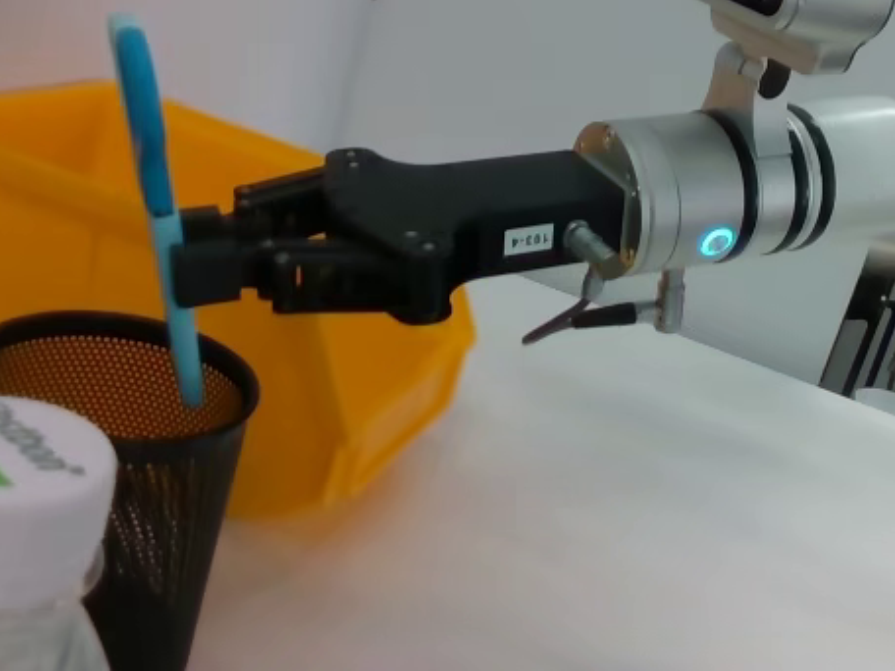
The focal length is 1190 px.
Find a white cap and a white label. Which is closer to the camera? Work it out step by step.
White cap: pixel (53, 464), depth ≈ 17.4 cm
White label: pixel (525, 240), depth ≈ 41.3 cm
Depths: 17.4 < 41.3
Answer: white cap
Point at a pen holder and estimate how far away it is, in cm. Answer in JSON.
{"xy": [101, 365], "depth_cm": 39.3}
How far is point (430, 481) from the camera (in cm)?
56.1
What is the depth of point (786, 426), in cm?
75.5
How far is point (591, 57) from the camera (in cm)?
86.2
